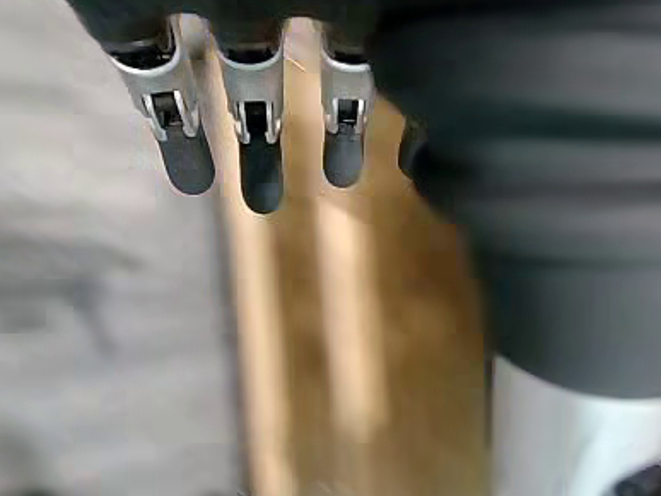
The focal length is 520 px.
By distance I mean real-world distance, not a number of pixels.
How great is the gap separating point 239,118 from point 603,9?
118 mm

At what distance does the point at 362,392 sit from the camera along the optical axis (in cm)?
39.4

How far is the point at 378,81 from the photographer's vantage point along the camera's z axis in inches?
2.92

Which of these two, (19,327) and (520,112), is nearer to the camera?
(520,112)

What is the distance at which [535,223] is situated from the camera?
5.8cm

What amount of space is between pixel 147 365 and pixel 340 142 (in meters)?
0.487

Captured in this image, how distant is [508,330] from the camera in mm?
85

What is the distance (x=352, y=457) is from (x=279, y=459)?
0.597ft

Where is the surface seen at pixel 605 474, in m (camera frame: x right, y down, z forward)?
(0.050, 0.041, 0.095)

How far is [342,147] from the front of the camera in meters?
0.168

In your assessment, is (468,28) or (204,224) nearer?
(468,28)

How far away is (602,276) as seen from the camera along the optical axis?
0.069m

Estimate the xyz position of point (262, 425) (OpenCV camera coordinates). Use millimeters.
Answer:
(-75, 193, 554)

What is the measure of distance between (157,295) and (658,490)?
1.782 feet

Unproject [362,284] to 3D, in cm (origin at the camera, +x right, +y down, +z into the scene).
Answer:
(2.5, 2.8, 39.4)

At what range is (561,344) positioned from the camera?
0.080m

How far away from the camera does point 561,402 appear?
8.8 cm

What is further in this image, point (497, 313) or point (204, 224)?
point (204, 224)

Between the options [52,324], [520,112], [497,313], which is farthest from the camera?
[52,324]

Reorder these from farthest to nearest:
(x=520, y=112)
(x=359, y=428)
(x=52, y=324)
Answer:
(x=52, y=324) > (x=359, y=428) > (x=520, y=112)

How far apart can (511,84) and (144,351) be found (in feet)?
1.912

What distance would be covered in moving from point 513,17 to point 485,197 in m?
0.021

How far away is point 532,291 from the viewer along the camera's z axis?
7.6 centimetres
